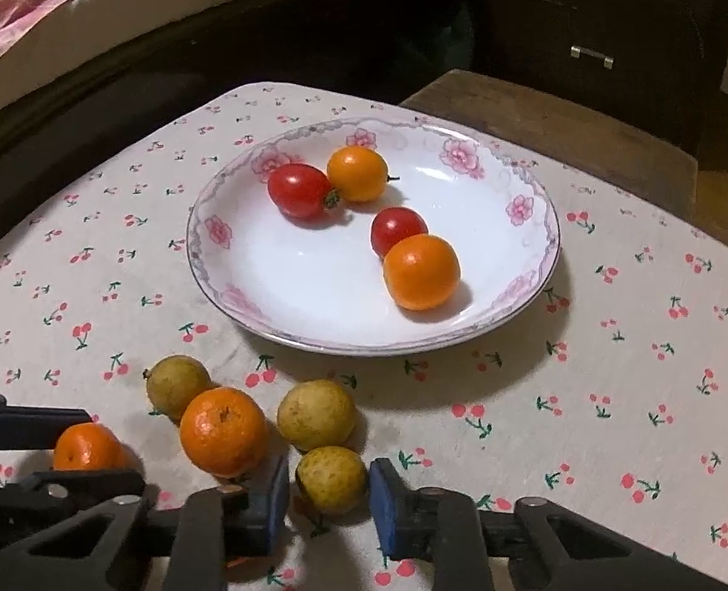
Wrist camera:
Depth of the bigger mandarin at pixel (225, 432) from the viewer in millimetres?
Answer:
about 159mm
Which one is closer up, the yellow-green fruit at pixel (330, 477) or the tabletop at pixel (668, 361)?
Answer:
the yellow-green fruit
Which of the flowered plate at pixel (498, 283) and pixel (583, 414) is at the front, depth-wise?
Answer:
pixel (583, 414)
What's nearer the camera in this picture, pixel (314, 183) or pixel (609, 336)?
Answer:
pixel (609, 336)
Work out how far pixel (558, 419) is from the camera's viewpoint. [millimetres]
Answer:
about 185mm
